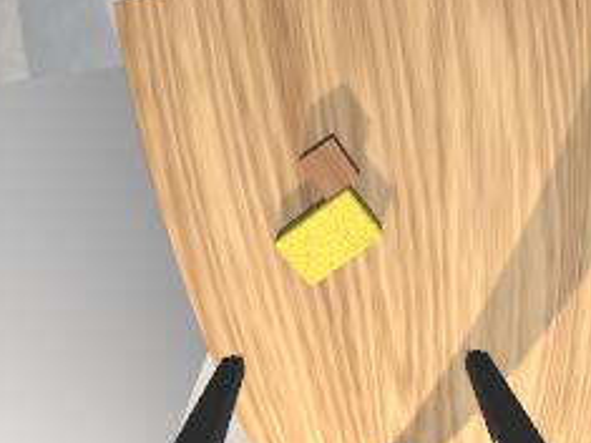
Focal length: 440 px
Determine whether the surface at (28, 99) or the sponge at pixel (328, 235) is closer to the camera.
the sponge at pixel (328, 235)
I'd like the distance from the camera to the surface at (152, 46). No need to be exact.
0.37 meters
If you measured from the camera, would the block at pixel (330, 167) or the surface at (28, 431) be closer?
the block at pixel (330, 167)
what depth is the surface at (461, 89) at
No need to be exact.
0.35 meters
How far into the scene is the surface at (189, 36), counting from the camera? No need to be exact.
0.36 meters
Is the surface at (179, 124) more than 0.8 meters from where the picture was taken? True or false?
false
